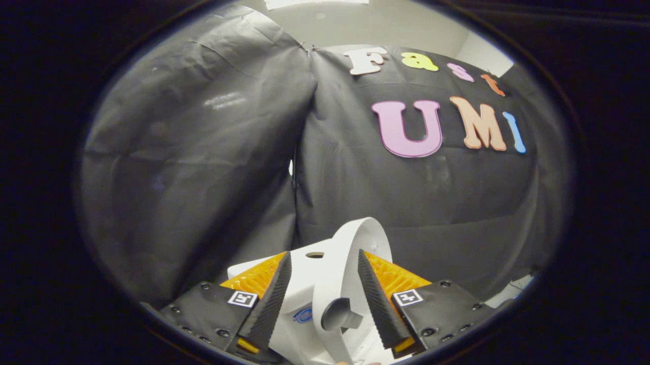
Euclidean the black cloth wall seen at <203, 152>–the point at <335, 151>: 18.8 in
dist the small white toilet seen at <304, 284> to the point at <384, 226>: 19.3 in
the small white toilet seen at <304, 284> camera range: 6.4 in
